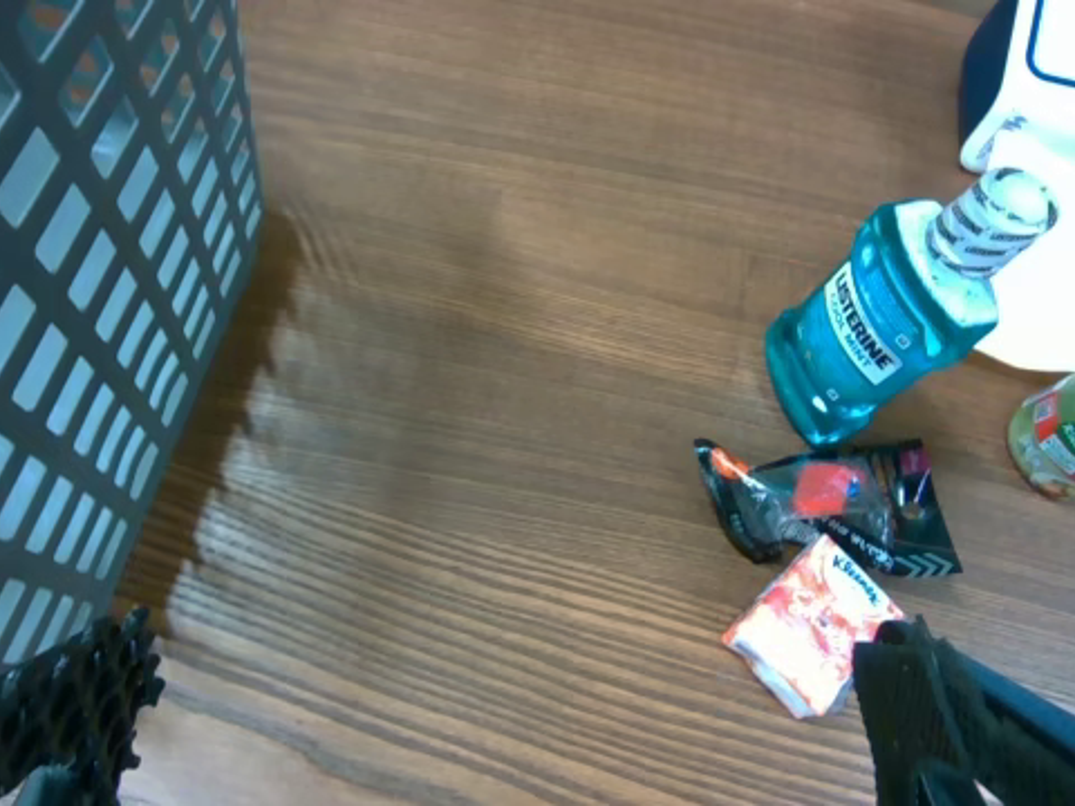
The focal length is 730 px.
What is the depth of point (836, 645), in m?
0.339
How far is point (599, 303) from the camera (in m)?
0.440
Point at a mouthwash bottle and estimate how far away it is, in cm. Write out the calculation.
Pixel: (896, 316)
Opposite edges: (855, 242), (966, 353)
Span in the image = √((966 − 855)² + (353 − 242)²) = 157 px
Physical span ≈ 6.7 cm
Distance = focal length × physical span ÷ span in the image = 730 × 6.7 ÷ 157 = 31.2 cm
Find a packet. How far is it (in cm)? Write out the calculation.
Pixel: (823, 607)
Opposite edges: (766, 685), (869, 582)
Span in the image = √((869 − 766)² + (685 − 582)²) = 146 px
Physical span ≈ 7.2 cm
Distance = focal length × physical span ÷ span in the image = 730 × 7.2 ÷ 146 = 36.0 cm
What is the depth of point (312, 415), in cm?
39.8
